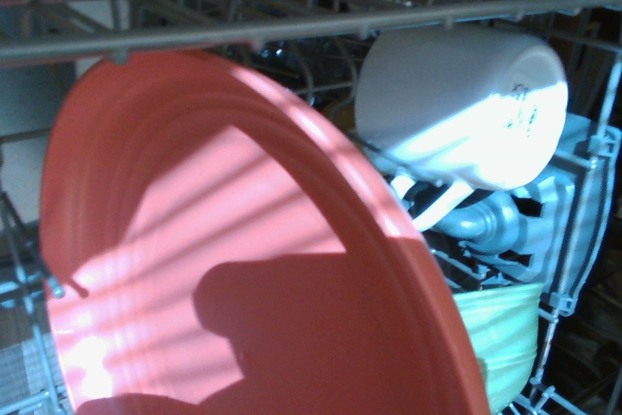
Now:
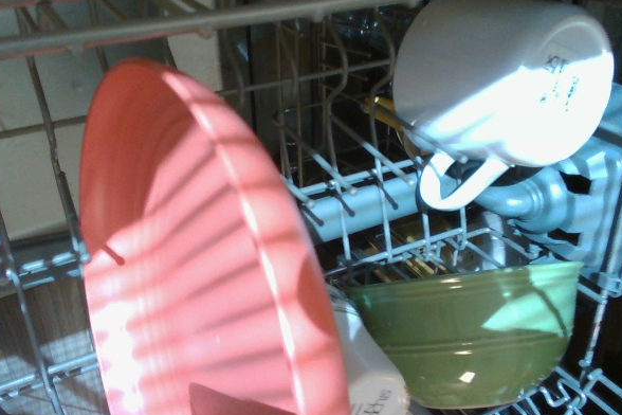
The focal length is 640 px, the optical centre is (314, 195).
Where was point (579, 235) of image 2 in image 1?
[530, 256]
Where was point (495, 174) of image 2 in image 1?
[461, 196]
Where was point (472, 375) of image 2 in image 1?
hidden
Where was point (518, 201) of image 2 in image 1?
[472, 223]
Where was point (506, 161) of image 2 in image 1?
[471, 184]
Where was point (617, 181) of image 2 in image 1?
[567, 204]
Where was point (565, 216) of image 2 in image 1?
[517, 238]
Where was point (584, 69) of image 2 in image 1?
[542, 97]
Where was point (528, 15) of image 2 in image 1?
[494, 44]
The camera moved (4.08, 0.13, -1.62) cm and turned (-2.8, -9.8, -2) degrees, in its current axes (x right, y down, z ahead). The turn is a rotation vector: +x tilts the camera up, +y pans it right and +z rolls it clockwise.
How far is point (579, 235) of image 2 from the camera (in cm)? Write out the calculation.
Same point in image 1: (530, 256)
Lens distortion: small
Corrected for the turn = (530, 256) rotated by (2.8, 9.8, 2) degrees = (658, 238)
Disparity in x = 658 - 579 = 79 px
Pixels from centre = 658 - 314 = 344 px
Depth = (focal length * move right - pixels from centre * move ahead) / disparity = (640 * 4.08 - 344 * (-1.62)) / 79 = (2611.2 - (-557.28)) / 79 = 3168.48 / 79 = 40.1 cm
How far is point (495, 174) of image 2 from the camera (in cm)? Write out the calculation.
Same point in image 1: (461, 196)
Lens distortion: small
Corrected for the turn = (461, 196) rotated by (2.8, 9.8, 2) degrees = (583, 171)
Disparity in x = 583 - 495 = 88 px
Pixels from centre = 583 - 314 = 269 px
Depth = (focal length * move right - pixels from centre * move ahead) / disparity = (640 * 4.08 - 269 * (-1.62)) / 88 = (2611.2 - (-435.78)) / 88 = 3046.98 / 88 = 34.6 cm
